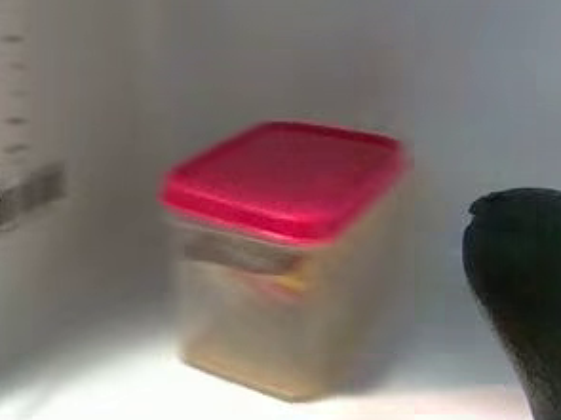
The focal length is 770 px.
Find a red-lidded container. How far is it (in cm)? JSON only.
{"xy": [288, 221], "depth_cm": 23.0}
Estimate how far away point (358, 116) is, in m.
0.317
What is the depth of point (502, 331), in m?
0.093
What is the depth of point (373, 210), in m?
0.249
